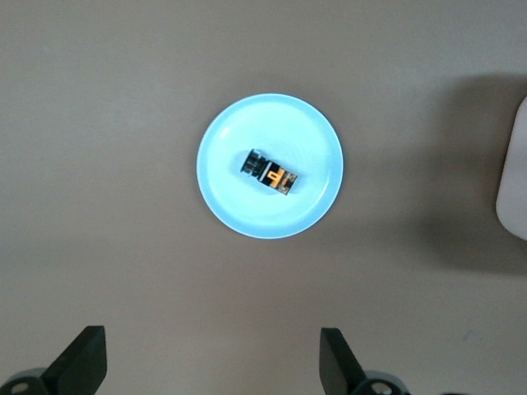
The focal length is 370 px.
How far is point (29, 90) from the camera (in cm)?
48.1
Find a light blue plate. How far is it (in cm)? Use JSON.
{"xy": [280, 126], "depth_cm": 46.5}
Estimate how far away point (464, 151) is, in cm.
46.5
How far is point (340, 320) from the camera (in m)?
0.52
